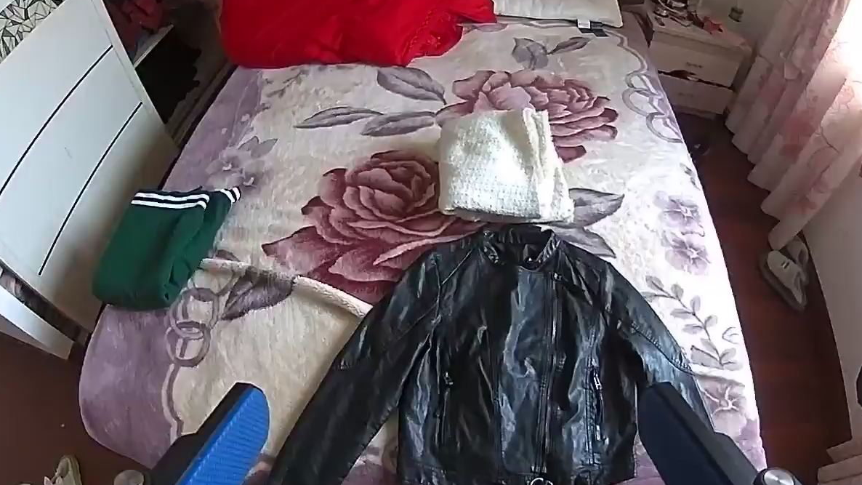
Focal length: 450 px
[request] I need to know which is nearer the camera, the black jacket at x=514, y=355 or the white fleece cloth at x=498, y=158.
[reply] Looks like the black jacket.
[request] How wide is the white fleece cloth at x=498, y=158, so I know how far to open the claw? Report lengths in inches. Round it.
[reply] About 9 in, judging by the image.
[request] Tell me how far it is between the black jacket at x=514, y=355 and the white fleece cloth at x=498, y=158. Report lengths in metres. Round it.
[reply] Best guess: 0.37 m.
